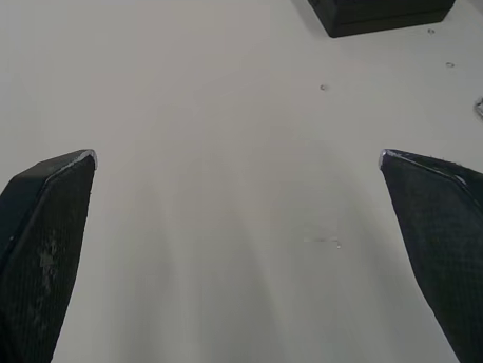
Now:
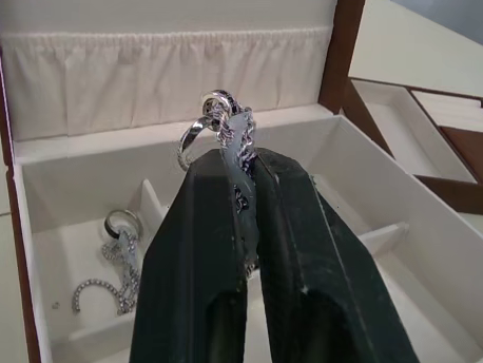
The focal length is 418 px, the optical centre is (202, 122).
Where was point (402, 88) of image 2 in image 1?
out of view
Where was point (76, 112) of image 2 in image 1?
out of view
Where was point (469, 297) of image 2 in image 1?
out of view
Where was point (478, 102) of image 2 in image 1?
out of view
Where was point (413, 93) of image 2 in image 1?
out of view
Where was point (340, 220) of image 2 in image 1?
on the gripper
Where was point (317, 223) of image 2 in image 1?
on the gripper
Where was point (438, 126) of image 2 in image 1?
out of view
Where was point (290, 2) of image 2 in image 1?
out of view
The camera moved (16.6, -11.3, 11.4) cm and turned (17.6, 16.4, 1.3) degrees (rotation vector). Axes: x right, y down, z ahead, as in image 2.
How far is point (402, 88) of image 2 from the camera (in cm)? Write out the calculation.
Same point in image 1: out of view, so can't triangulate
Estimated depth ≈ 42.7 cm
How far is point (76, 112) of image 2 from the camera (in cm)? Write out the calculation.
Same point in image 1: out of view, so can't triangulate
Estimated depth ≈ 23.5 cm
